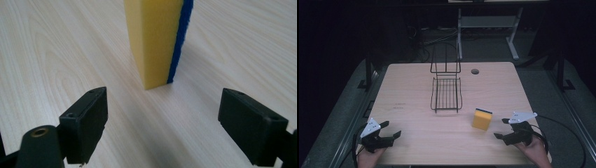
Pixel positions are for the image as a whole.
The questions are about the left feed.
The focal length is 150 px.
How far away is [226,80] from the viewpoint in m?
0.173

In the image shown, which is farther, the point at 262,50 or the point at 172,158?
the point at 262,50

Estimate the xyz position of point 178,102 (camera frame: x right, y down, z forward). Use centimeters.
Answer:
(3.2, 2.0, 16.1)

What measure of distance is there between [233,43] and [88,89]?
19.1 cm

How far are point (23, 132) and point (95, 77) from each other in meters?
0.086

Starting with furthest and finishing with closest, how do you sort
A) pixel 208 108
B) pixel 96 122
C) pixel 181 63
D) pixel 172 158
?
pixel 181 63
pixel 208 108
pixel 172 158
pixel 96 122

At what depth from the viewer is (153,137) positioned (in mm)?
144

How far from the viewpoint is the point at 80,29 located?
0.706 ft

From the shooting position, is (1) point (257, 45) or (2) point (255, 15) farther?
(2) point (255, 15)

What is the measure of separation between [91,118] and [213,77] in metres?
0.147

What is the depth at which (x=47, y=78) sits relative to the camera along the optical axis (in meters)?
0.176

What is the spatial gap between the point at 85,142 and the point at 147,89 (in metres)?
0.106

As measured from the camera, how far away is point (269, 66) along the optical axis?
18.3 cm

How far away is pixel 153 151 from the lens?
5.45 inches

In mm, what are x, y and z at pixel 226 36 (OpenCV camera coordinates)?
(107, -64, 207)

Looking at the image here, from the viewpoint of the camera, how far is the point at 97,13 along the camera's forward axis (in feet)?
0.760

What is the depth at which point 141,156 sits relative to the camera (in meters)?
0.136
